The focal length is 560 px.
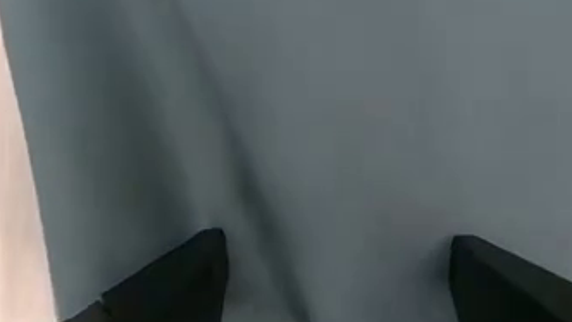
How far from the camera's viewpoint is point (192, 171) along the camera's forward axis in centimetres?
11.0

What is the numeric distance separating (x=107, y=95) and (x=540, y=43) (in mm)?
86

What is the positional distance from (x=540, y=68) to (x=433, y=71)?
0.022 m

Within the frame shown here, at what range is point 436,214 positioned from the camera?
4.48 inches

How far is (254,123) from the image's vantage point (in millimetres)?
109

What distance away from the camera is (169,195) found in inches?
4.35

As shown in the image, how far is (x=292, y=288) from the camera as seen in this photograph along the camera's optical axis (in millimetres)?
114

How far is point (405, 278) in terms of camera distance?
115 millimetres

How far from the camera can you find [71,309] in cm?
11.2

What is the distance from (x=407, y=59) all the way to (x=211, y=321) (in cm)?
6.2

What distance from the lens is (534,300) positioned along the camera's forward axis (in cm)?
7.7

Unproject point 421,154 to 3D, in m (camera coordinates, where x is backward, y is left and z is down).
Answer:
(-0.112, -0.027, -0.001)

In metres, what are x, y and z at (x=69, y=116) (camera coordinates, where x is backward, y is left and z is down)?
(-0.107, 0.042, -0.009)

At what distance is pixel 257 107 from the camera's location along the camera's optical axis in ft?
0.356

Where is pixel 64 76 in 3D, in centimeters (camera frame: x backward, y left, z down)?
(-10.6, 4.2, -1.6)

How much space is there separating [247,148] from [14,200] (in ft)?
0.153

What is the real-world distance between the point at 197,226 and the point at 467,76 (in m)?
0.062
